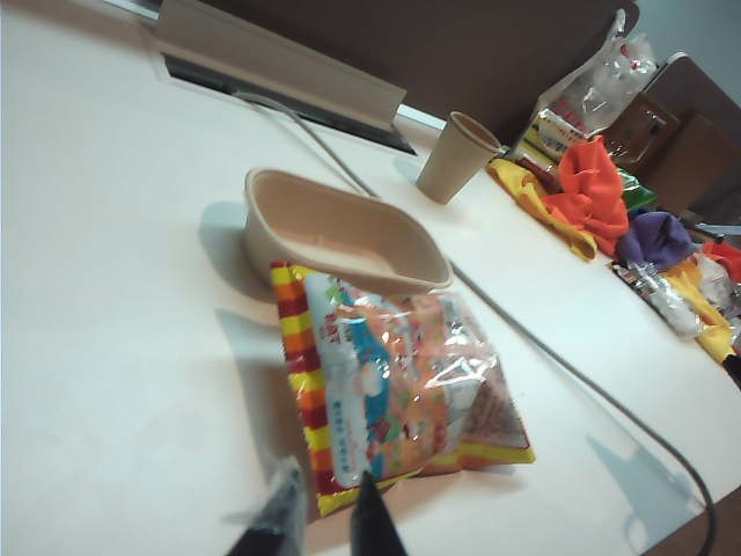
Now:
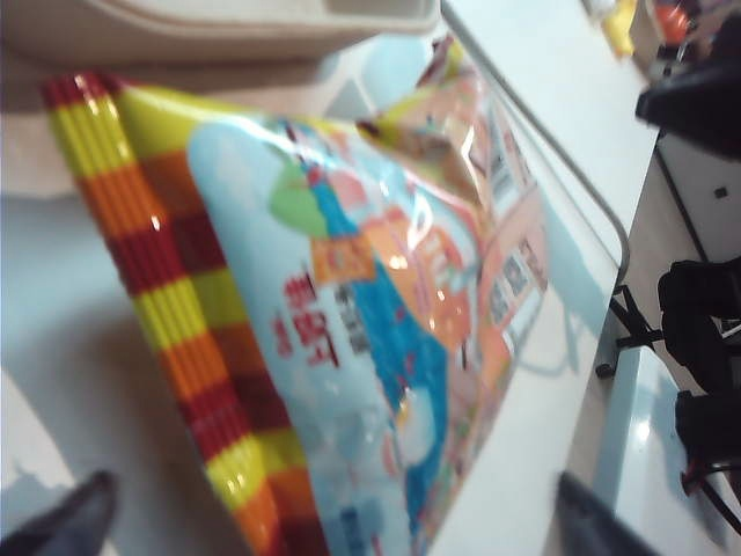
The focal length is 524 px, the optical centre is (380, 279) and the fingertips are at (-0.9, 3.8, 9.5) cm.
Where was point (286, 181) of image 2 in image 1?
[332, 288]
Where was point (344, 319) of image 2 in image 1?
[344, 329]
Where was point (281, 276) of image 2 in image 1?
[325, 313]
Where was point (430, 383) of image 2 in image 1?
[379, 363]
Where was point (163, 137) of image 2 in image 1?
[299, 275]
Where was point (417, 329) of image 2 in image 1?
[375, 341]
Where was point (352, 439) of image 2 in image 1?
[341, 372]
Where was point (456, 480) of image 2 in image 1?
[404, 437]
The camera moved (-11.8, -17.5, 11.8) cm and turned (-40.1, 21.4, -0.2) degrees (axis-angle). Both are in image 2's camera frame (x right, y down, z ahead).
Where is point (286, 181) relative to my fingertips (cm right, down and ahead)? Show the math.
In image 1: (332, 288)
Lens distortion: small
With the camera's turn undone = (332, 288) rotated by (40.1, -21.4, 0.2) degrees = (55, -186)
Disparity in y = -186 − 181 = -367 px
Pixels from centre = -186 − 279 = -465 px
Depth = (focal length × move down − pixels from centre × move ahead) ÷ disparity = (524 × (-17.5) − (-465) × 11.8) ÷ (-367) = (-9170 − (-5487)) ÷ (-367) = -3683 ÷ (-367) = 10.0 cm
Right of the camera = (x − centre x) × depth ÷ focal length = (286 − 380) × 10.0 ÷ 524 = -1.8 cm
Down from the camera = (y − centre y) × depth ÷ focal length = (181 − 279) × 10.0 ÷ 524 = -1.9 cm
Offset = (right, down, depth) − fingertips = (-1.8, -1.9, 10.0) − (-0.9, 3.8, 9.5) = (-0.9, -5.7, 0.5) cm
Between the fingers? no
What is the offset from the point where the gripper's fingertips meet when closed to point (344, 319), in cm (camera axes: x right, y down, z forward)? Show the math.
In image 1: (344, 329)
Lens distortion: small
With the camera's turn undone = (344, 329) rotated by (40.1, -21.4, 0.2) degrees = (89, -110)
Disparity in y = -110 − 319 = -429 px
Pixels from centre = -110 − 279 = -389 px
Depth = (focal length × move down − pixels from centre × move ahead) ÷ disparity = (524 × (-17.5) − (-389) × 11.8) ÷ (-429) = (-9170 − (-4590.2)) ÷ (-429) = -4579.8 ÷ (-429) = 10.7 cm
Right of the camera = (x − centre x) × depth ÷ focal length = (344 − 380) × 10.7 ÷ 524 = -0.7 cm
Down from the camera = (y − centre y) × depth ÷ focal length = (319 − 279) × 10.7 ÷ 524 = 0.8 cm
Offset = (right, down, depth) − fingertips = (-0.7, 0.8, 10.7) − (-0.9, 3.8, 9.5) = (0.2, -3.0, 1.2) cm
Between the fingers? no
